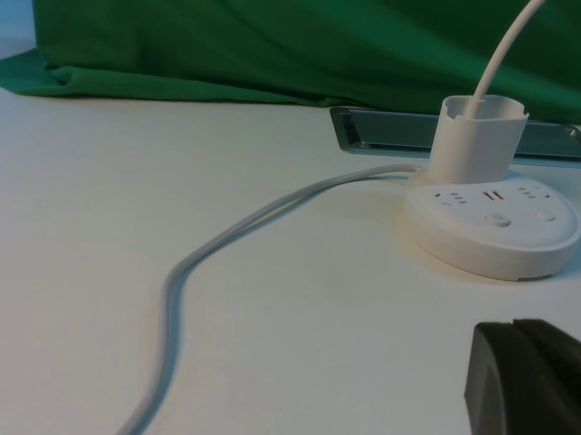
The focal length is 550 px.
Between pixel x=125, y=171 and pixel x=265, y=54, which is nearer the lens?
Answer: pixel x=125, y=171
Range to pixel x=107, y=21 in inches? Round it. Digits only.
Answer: 22
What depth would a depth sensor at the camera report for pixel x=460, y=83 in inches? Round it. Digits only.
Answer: 25
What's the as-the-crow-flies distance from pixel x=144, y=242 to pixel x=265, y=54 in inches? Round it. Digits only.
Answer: 12
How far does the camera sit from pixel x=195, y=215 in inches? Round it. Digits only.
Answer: 16
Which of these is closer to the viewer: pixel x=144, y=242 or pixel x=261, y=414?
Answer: pixel x=261, y=414
